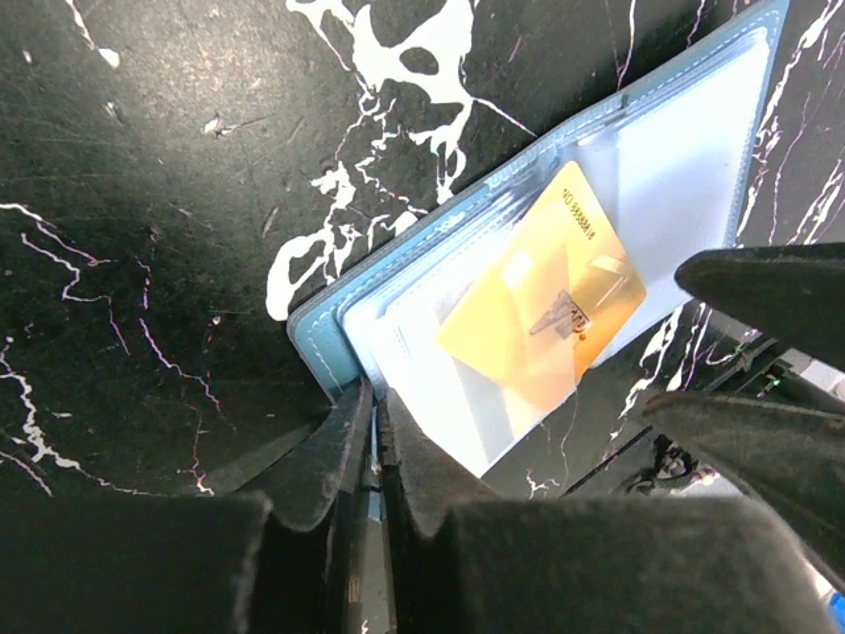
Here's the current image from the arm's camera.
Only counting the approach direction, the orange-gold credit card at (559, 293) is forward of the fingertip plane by 2.9 centimetres.
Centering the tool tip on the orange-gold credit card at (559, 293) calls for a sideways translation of 5.4 centimetres right.
